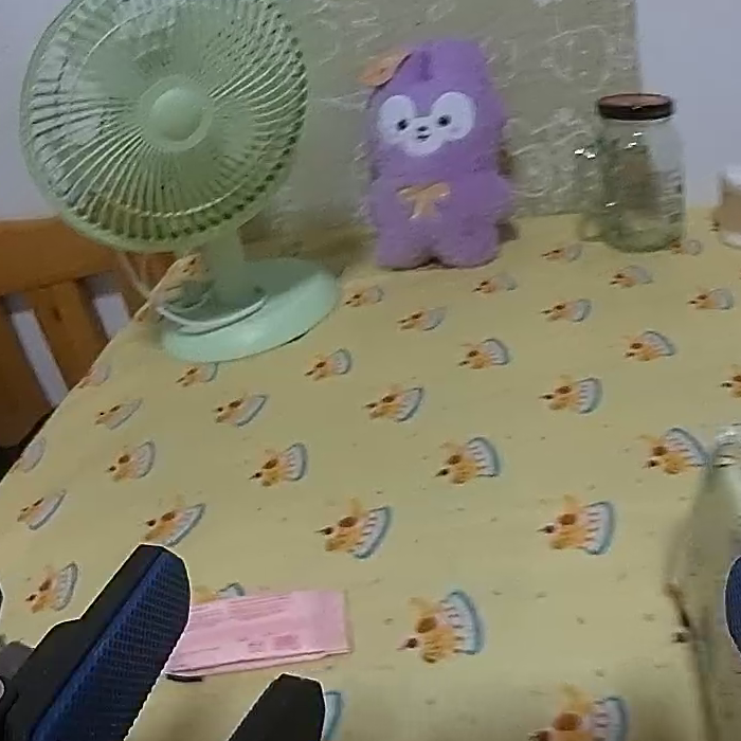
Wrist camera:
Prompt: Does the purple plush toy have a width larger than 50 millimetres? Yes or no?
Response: yes

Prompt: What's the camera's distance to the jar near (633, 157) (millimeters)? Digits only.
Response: 544

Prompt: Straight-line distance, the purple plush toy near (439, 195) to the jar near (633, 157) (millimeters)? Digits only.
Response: 177

